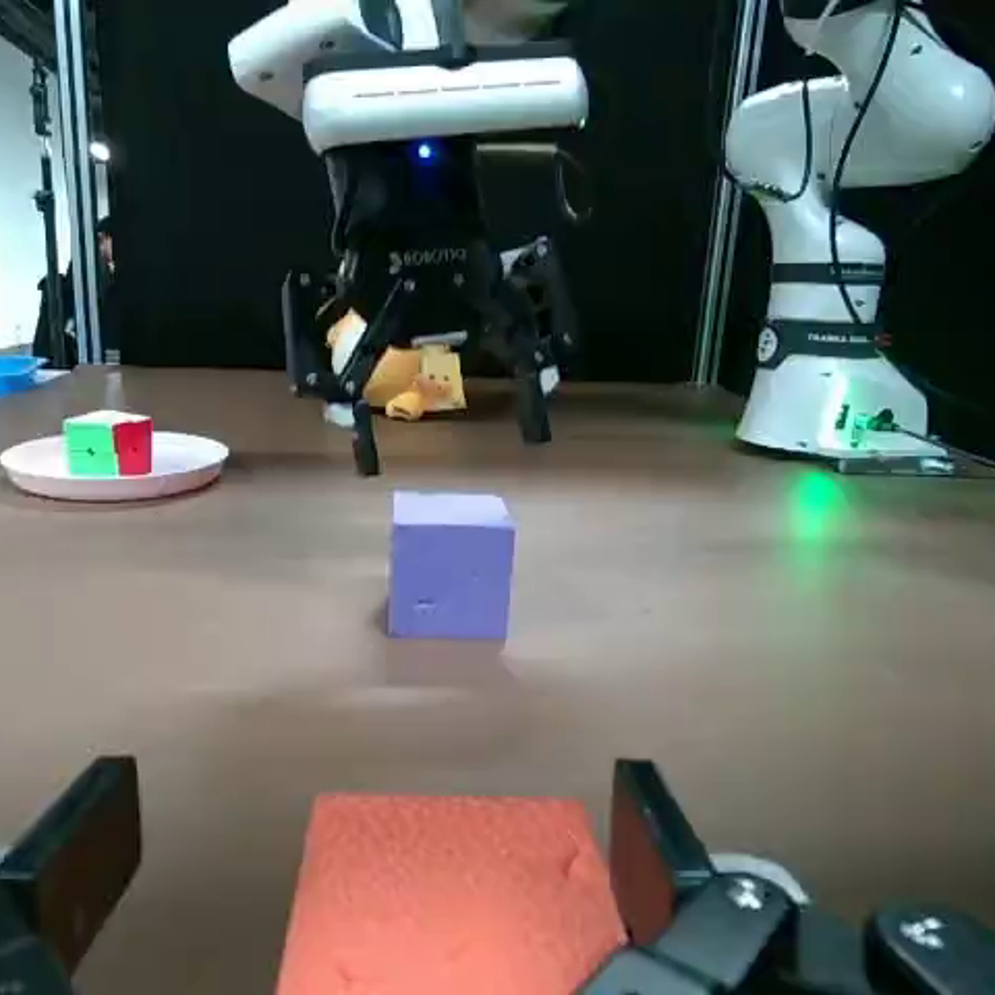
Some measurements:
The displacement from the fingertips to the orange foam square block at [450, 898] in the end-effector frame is 1 cm right, 2 cm down and 1 cm back.
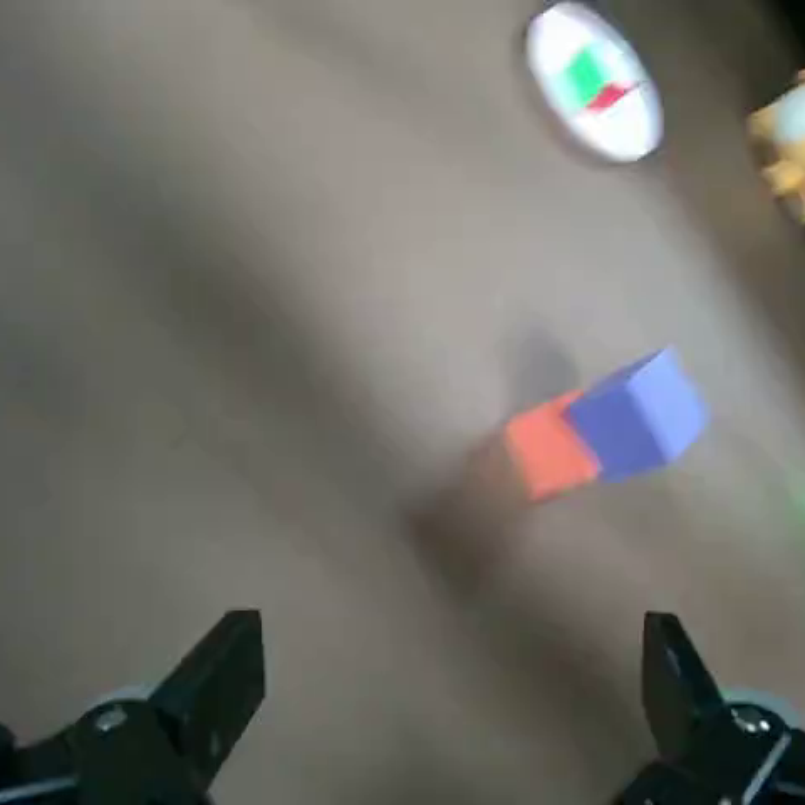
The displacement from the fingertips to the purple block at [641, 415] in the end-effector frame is 10 cm right, 2 cm up and 26 cm forward.
